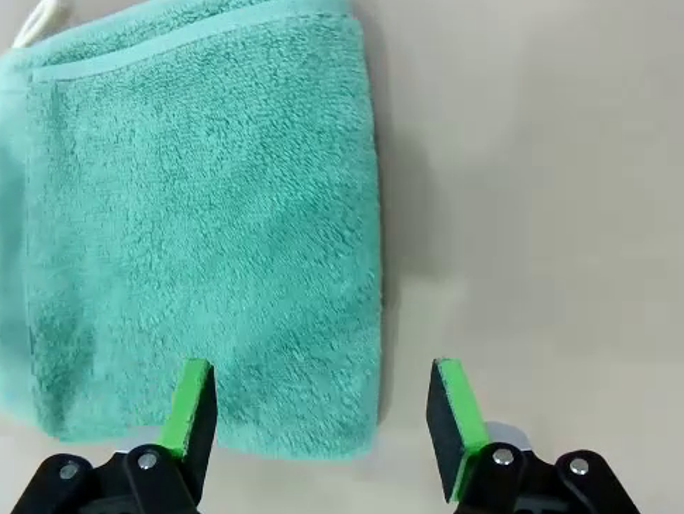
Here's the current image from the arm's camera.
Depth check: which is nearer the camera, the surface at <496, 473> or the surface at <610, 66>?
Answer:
The surface at <496, 473>
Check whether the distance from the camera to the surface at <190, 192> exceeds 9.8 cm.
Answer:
Yes
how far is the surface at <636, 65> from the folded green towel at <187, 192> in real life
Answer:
16.4 cm
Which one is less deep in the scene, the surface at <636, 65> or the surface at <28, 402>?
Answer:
The surface at <636, 65>
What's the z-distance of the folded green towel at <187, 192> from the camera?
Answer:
17.5 cm
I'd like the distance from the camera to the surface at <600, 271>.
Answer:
16.5 cm
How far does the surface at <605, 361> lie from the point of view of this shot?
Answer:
17.1 cm
